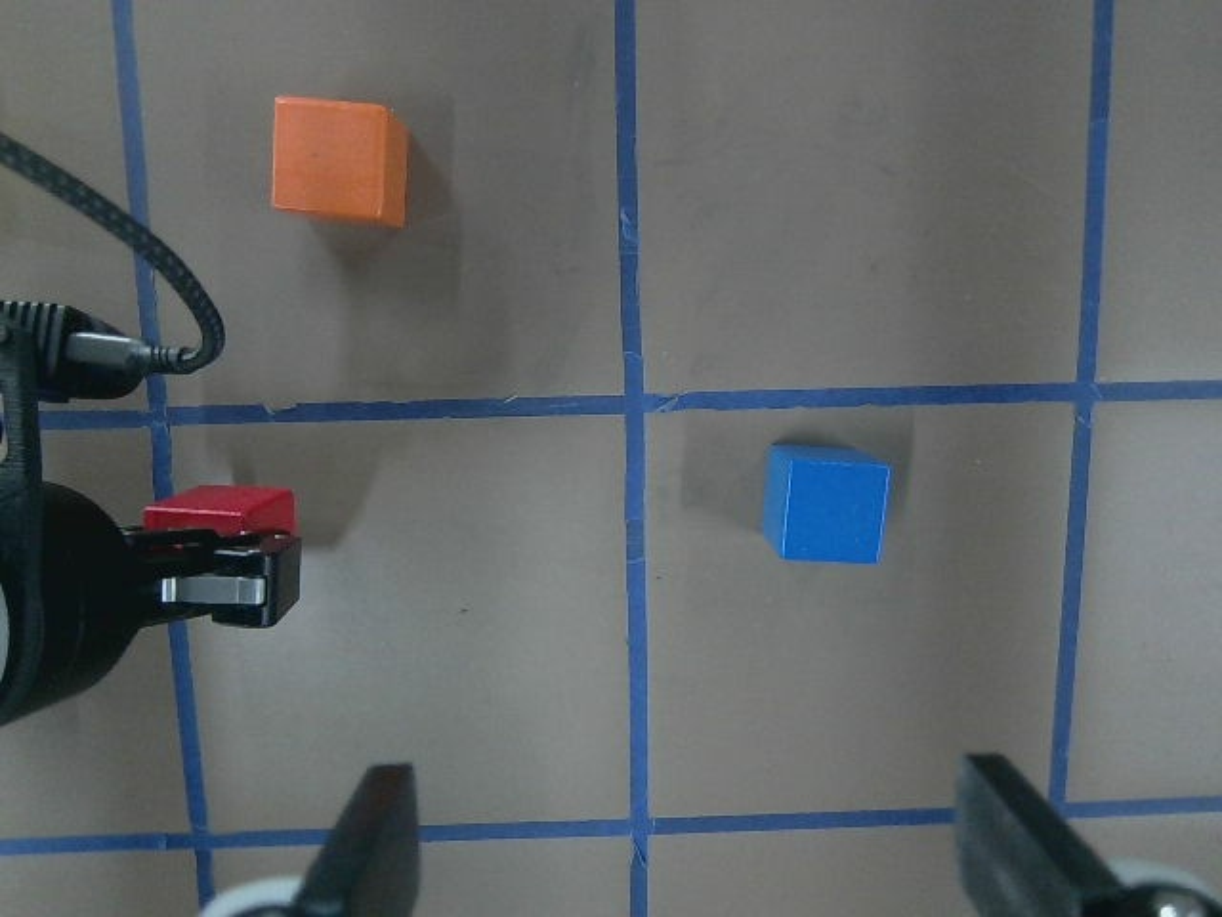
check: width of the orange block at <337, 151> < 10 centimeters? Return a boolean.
True
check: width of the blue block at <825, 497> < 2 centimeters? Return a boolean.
False
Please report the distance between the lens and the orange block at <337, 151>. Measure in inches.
Its depth is about 15.4 inches.
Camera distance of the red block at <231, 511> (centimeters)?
That's 39.9 centimeters.
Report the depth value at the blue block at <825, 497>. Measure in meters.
The blue block at <825, 497> sits about 0.424 meters away.
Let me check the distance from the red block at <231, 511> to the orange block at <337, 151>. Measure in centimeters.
roughly 16.7 centimeters
